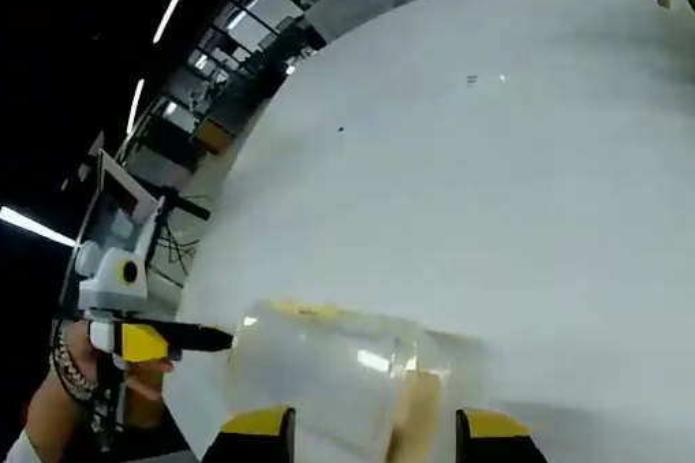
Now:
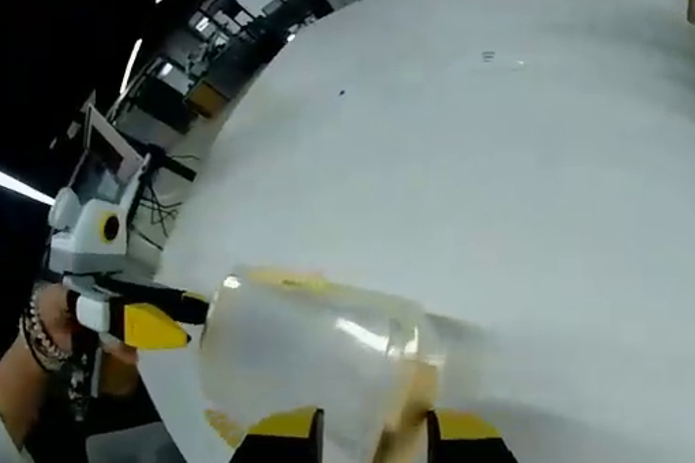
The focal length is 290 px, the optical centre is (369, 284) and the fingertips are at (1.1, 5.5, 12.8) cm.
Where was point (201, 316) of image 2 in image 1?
[225, 346]
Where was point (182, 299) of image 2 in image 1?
[200, 328]
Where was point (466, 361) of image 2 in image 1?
[468, 369]
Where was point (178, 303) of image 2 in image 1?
[197, 333]
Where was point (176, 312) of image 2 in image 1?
[197, 342]
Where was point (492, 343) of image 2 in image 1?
[494, 352]
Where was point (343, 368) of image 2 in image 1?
[353, 384]
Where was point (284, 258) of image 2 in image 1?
[298, 290]
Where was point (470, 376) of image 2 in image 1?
[473, 382]
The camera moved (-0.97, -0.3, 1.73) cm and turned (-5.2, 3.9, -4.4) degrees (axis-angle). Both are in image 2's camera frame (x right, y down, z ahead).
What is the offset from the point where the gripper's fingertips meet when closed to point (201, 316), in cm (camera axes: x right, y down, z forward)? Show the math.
Same point in image 1: (225, 346)
Lens distortion: too large to triangulate
Depth by eye ≈ 21.6 cm
Right of the camera ≈ -14.3 cm
Down from the camera ≈ 2.7 cm
From the fingertips = (right, down, depth) - fingertips = (-14.3, 2.7, 21.6) - (1.1, 5.5, 12.8) = (-15.4, -2.8, 8.8) cm
Is that point where the fingertips would close? no
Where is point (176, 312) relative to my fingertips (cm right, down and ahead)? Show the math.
Same point in image 1: (197, 342)
Lens distortion: too large to triangulate
Depth by eye ≈ 20.7 cm
Right of the camera ≈ -16.5 cm
Down from the camera ≈ 2.3 cm
From the fingertips = (right, down, depth) - fingertips = (-16.5, 2.3, 20.7) - (1.1, 5.5, 12.8) = (-17.6, -3.2, 7.9) cm
Is that point where the fingertips would close? no
